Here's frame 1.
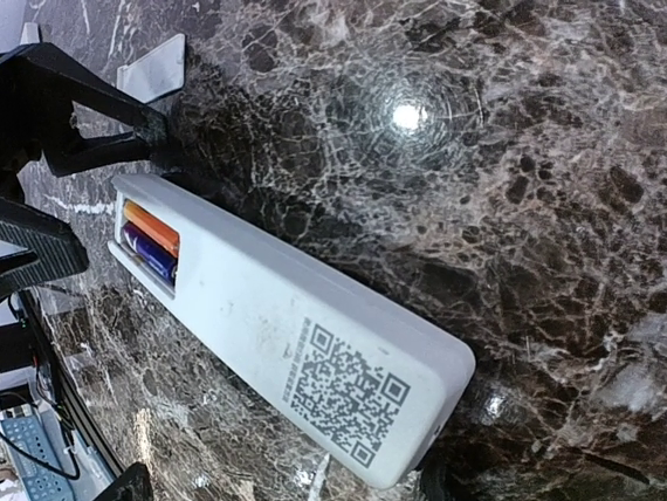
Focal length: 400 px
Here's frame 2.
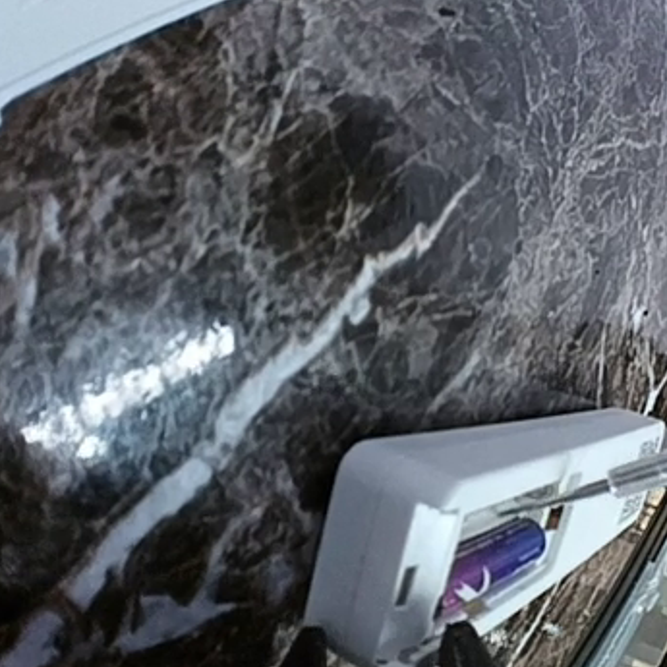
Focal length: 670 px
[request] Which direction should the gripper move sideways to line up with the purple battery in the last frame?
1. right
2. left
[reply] 1
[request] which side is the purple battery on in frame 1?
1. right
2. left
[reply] 2
